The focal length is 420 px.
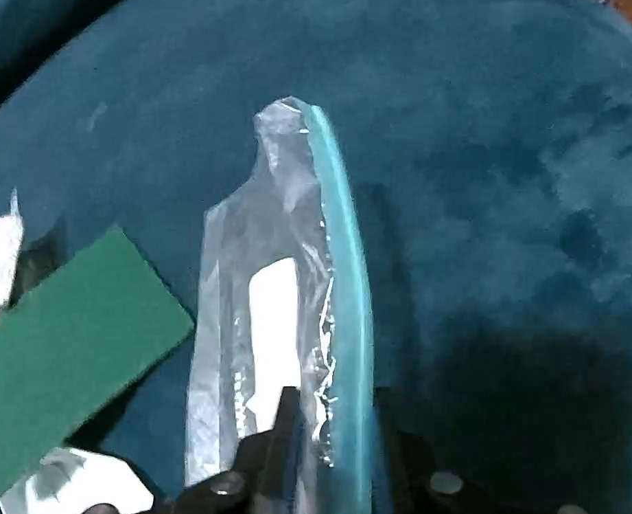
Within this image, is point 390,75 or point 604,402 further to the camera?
point 390,75

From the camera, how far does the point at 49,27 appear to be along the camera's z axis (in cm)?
40.9

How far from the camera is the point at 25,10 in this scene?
37.7 cm

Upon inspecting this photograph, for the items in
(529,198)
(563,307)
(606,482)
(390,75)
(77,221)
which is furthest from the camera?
(77,221)

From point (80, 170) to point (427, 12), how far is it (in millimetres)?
273

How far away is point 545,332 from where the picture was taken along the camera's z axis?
5.42 inches

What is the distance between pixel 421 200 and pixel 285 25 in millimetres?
190

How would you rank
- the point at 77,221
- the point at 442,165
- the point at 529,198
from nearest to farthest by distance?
the point at 529,198 < the point at 442,165 < the point at 77,221

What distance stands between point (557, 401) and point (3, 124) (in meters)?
0.603

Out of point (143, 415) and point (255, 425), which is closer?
point (255, 425)

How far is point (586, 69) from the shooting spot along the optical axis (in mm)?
181

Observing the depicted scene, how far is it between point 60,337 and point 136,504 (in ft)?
0.296

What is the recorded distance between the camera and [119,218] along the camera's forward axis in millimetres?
243

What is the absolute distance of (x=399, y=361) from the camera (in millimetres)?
152

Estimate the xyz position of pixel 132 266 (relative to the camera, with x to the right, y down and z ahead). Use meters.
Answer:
(-0.099, 0.004, 0.211)

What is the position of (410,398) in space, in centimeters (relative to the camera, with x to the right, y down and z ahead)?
(3.4, 5.1, 14.4)

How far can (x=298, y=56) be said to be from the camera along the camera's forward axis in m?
0.256

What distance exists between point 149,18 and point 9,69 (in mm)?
245

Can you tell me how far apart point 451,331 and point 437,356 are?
0.011 m

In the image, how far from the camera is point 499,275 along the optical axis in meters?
0.154

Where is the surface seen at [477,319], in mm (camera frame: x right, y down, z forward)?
(61, 23, 149)

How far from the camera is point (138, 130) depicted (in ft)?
0.912
